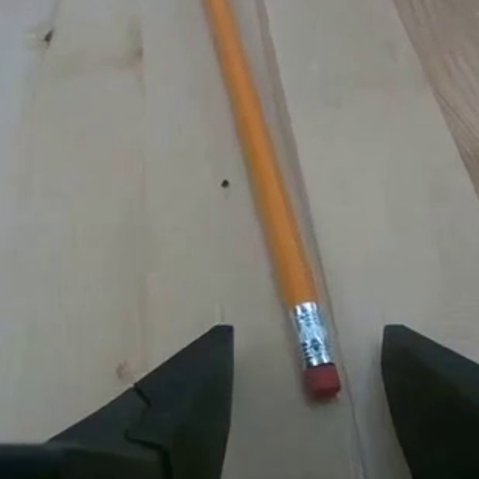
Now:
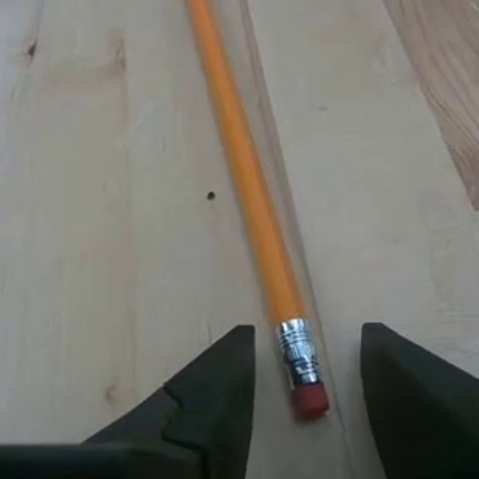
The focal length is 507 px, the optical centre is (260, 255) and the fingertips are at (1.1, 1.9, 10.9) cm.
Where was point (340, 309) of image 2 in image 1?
[354, 301]
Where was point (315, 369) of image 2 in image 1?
[328, 351]
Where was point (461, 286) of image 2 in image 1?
[470, 278]
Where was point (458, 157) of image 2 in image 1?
[466, 155]
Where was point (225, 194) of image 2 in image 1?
[239, 183]
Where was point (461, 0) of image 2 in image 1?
[470, 9]
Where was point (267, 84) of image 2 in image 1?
[281, 78]
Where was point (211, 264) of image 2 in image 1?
[225, 250]
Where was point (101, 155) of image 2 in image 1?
[116, 141]
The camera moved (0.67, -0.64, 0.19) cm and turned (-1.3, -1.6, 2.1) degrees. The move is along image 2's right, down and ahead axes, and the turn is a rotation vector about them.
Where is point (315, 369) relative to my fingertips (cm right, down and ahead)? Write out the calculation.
In image 1: (328, 351)
Lens distortion: small
With the camera's turn undone = (328, 351) rotated by (1.3, 1.6, -2.1) degrees = (345, 337)
Shift in y = 337 - 369 = -32 px
Pixels from centre = 337 - 255 = 82 px
Depth = (focal length * move down - pixels from centre * move ahead) / shift = (507 * (-0.64) - 82 * 0.19) / (-32) = (-324.48 - 15.58) / (-32) = -340.06 / (-32) = 10.6 cm
Right of the camera = (x - centre x) * depth / focal length = (315 - 260) * 10.6 / 507 = 1.1 cm
Down from the camera = (y - centre y) * depth / focal length = (369 - 255) * 10.6 / 507 = 2.4 cm
From the fingertips = (right, down, depth) - fingertips = (1.1, 2.4, 10.6) - (1.1, 1.9, 10.9) = (0.0, 0.5, -0.3) cm
Between the fingers? yes
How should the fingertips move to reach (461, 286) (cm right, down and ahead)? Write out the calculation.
In image 1: (470, 278)
Lens distortion: small
With the camera's turn undone = (470, 278) rotated by (1.3, 1.6, -2.1) degrees = (487, 259)
Shift in y = 259 - 286 = -27 px
Pixels from centre = 259 - 255 = 4 px
Depth = (focal length * move down - pixels from centre * move ahead) / shift = (507 * (-0.64) - 4 * 0.19) / (-27) = (-324.48 - 0.76) / (-27) = -325.24 / (-27) = 12.0 cm
Right of the camera = (x - centre x) * depth / focal length = (461 - 260) * 12.0 / 507 = 4.8 cm
Down from the camera = (y - centre y) * depth / focal length = (286 - 255) * 12.0 / 507 = 0.7 cm
From the fingertips = (right, down, depth) - fingertips = (4.8, 0.7, 12.0) - (1.1, 1.9, 10.9) = (3.7, -1.2, 1.1) cm
Between the fingers? maybe
